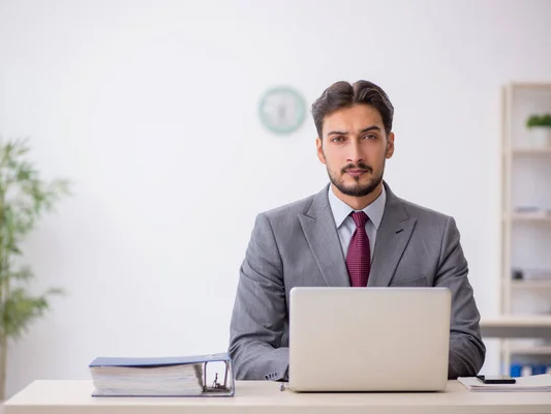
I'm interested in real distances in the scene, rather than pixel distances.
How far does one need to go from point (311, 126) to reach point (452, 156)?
36.1 inches

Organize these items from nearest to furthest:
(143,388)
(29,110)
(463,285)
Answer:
1. (143,388)
2. (463,285)
3. (29,110)

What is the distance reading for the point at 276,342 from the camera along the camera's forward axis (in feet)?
7.97

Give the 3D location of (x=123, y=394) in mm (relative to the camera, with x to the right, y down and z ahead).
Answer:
(-331, 409, 1815)

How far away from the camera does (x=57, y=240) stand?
5.18 m

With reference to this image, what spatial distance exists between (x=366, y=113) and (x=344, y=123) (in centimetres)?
8

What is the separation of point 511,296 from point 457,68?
148cm

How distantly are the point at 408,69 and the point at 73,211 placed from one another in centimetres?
229

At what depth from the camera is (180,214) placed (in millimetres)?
5265

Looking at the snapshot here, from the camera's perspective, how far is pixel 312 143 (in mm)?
5273

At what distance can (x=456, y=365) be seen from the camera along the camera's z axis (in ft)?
7.26

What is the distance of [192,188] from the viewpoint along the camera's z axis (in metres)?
5.27

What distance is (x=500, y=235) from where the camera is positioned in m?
5.13

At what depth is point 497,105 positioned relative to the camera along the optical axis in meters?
5.33

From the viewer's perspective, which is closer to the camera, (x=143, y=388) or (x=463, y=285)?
(x=143, y=388)

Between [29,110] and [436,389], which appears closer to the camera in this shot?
[436,389]

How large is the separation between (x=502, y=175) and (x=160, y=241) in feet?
7.11

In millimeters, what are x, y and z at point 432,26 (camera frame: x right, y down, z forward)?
(999, -1147, 5327)

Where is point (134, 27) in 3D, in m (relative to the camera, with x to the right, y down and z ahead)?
(-0.89, -1.13, 5.25)

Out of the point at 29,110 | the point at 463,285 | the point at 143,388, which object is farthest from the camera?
the point at 29,110

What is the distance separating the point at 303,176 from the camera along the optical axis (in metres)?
5.28

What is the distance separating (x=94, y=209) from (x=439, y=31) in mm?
2458

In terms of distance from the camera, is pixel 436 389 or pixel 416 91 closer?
pixel 436 389
